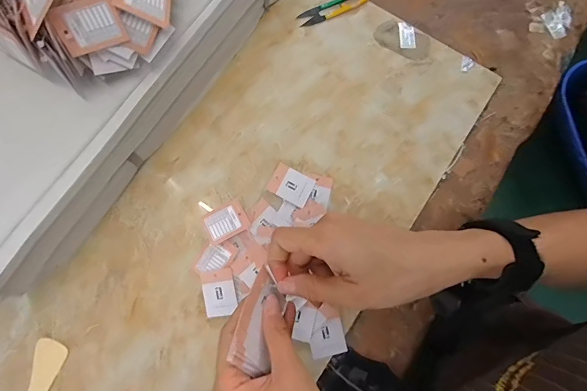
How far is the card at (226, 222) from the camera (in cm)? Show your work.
Edges: (206, 231), (245, 213)
Actual size: about 5.0 cm
Apparent size = sqrt((245 - 206)^2 + (231 - 213)^2) = 43 px
Focal length: about 350 px
Distance from the camera = focal length * actual size / apparent size = 350 * 5.0 / 43 = 40.7 cm
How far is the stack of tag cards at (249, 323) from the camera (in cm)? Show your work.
Edges: (267, 264), (243, 372)
Actual size: about 8.5 cm
Apparent size = sqrt((267 - 243)^2 + (372 - 264)^2) = 111 px
Distance from the camera = focal length * actual size / apparent size = 350 * 8.5 / 111 = 26.8 cm
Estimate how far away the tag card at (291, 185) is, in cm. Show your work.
Edges: (271, 176), (310, 195)
Actual size: about 5.1 cm
Apparent size = sqrt((310 - 271)^2 + (195 - 176)^2) = 43 px
Distance from the camera = focal length * actual size / apparent size = 350 * 5.1 / 43 = 41.5 cm
